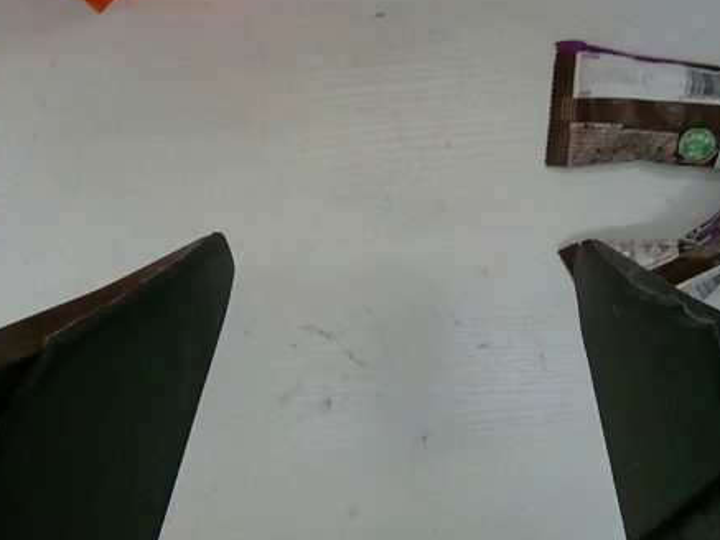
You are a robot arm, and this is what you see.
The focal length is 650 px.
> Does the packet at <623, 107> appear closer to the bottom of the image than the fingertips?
no
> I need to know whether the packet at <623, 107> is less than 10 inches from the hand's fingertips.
yes
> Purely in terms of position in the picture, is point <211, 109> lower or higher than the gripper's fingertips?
higher
